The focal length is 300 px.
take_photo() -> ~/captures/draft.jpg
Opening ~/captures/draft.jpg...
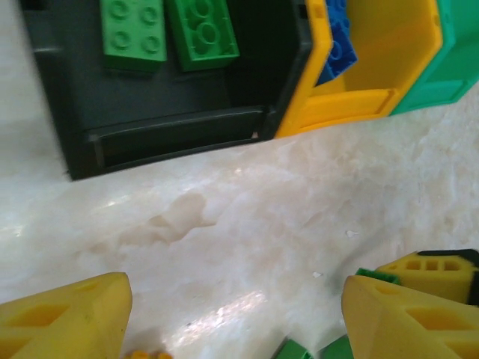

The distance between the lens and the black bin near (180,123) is fifteen centimetres.
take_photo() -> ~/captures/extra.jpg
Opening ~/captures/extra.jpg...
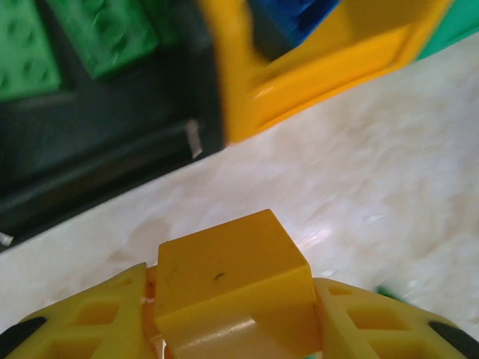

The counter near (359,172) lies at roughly twenty-one centimetres from the camera.
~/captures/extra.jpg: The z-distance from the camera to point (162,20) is twelve centimetres.
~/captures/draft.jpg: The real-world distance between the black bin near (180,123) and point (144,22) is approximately six centimetres.
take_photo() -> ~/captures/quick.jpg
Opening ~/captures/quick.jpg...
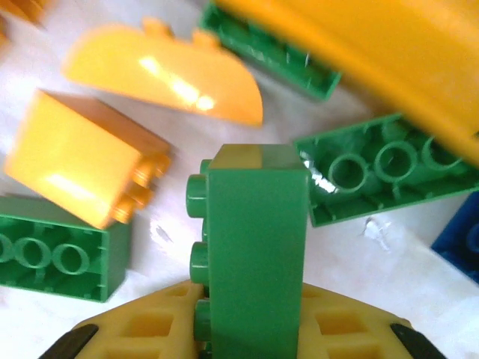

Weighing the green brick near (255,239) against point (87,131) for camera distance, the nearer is the green brick near (255,239).
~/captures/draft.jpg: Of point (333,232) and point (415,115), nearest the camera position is point (333,232).
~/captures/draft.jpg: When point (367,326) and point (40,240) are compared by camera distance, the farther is point (40,240).
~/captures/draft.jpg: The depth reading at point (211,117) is fifteen centimetres.
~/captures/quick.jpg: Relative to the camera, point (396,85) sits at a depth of eight centimetres.
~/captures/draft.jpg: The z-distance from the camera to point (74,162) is thirteen centimetres.
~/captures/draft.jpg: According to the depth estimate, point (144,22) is sixteen centimetres from the camera.
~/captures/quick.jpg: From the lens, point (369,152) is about ten centimetres away.
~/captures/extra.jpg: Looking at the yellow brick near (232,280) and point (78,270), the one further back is point (78,270).
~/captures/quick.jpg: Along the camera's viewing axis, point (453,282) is thirteen centimetres out.
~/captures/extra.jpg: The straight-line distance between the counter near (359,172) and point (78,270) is nineteen centimetres.
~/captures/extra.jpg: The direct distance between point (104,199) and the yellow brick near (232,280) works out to nine centimetres.
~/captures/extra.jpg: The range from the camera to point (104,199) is thirteen centimetres.
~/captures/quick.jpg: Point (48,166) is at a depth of ten centimetres.
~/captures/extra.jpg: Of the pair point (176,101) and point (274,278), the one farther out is point (176,101).
